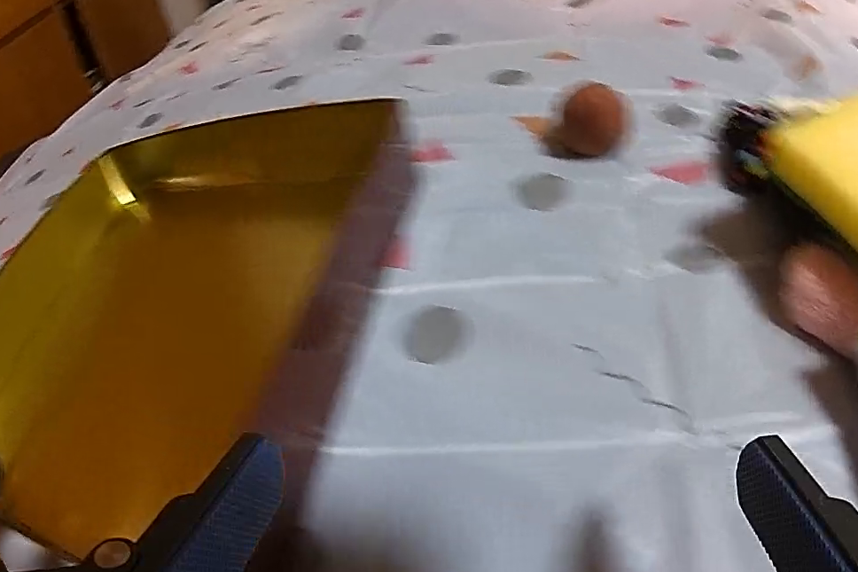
**If image x increased to the left instead, would the x of the brown ball minus the x of the black toy be negative or positive?**
Positive.

**When passing the black toy over to the brown ball, does the object travel leftward in the photo?**
Yes.

